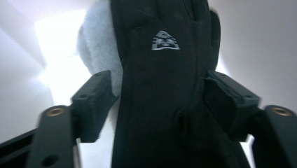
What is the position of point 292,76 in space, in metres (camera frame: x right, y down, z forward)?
(0.189, -0.011, 0.198)

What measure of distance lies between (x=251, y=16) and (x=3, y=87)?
325mm

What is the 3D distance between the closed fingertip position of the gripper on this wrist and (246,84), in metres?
0.142

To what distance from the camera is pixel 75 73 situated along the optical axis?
0.178 metres

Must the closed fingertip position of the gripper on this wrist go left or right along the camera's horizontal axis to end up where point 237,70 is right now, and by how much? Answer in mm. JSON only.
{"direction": "right", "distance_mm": 106}

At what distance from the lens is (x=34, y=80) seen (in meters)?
0.174

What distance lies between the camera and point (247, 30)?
0.207 metres

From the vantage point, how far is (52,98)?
0.171m

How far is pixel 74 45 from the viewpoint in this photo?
18.5 cm

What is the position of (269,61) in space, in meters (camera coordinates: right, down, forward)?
(0.161, -0.031, 0.201)

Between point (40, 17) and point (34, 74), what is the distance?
7.4cm

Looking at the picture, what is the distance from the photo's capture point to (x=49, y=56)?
18.1 cm

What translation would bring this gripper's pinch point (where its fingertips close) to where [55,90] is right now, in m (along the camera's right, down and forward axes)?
(-0.117, 0.005, 0.062)

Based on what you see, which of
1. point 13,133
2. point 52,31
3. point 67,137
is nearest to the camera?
point 67,137

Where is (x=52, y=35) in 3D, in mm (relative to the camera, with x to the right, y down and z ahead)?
(-118, -60, 186)

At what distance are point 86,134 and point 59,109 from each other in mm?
18

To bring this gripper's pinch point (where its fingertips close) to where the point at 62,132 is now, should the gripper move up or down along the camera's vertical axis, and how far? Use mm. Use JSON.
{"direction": "down", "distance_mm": 17}

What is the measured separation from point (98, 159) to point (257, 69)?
22.5 cm

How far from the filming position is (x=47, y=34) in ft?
0.609

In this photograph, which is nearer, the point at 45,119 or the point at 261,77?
the point at 45,119

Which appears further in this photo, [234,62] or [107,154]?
[234,62]

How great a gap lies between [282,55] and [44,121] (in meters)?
0.270

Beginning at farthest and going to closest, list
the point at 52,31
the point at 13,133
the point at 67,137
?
the point at 52,31 > the point at 13,133 > the point at 67,137

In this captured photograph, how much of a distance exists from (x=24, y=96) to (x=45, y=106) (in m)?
0.027

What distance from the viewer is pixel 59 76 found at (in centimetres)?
17.7

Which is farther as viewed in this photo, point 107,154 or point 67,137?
point 107,154

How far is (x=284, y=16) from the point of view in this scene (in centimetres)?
21.4
